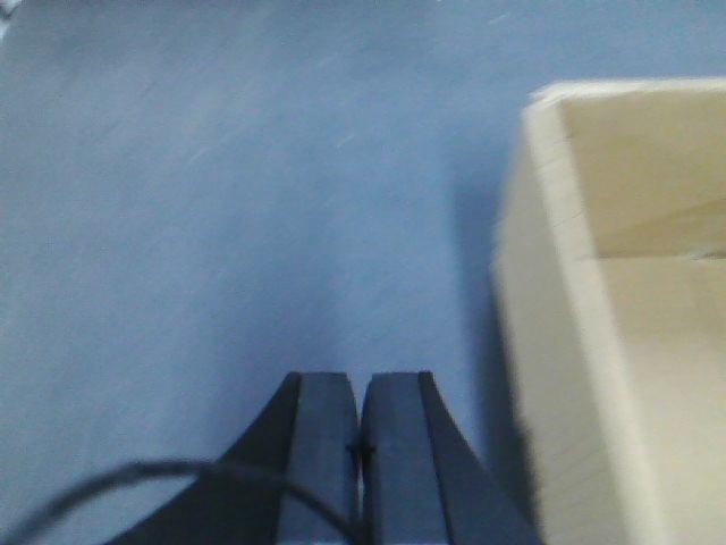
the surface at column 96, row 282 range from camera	48.2 centimeters
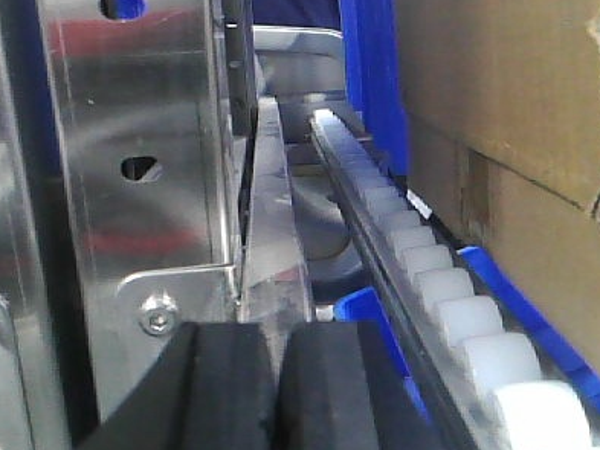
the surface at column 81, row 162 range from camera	22.5 centimeters
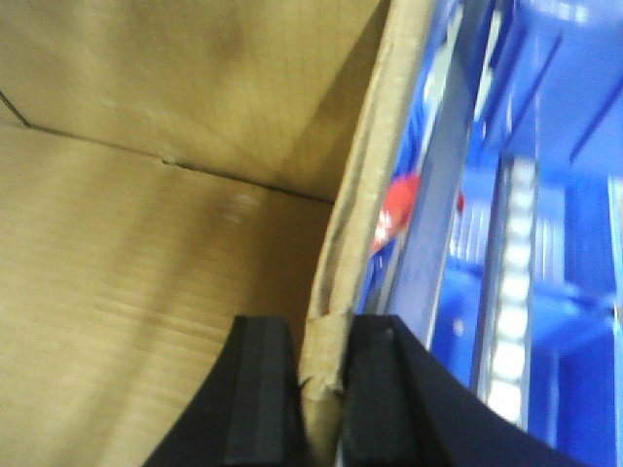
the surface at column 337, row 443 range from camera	9.4 centimeters
